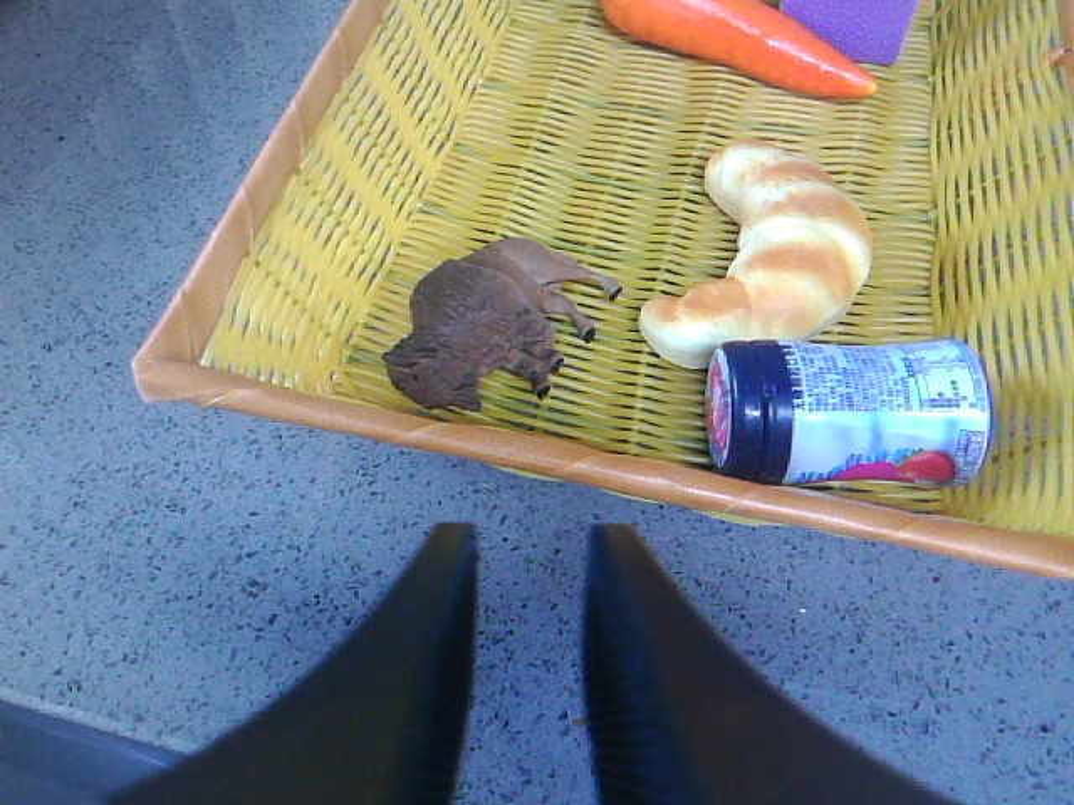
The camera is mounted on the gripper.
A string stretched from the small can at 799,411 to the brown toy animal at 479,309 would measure 111 mm.
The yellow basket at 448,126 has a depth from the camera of 371 mm.
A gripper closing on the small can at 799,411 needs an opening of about 43 mm.
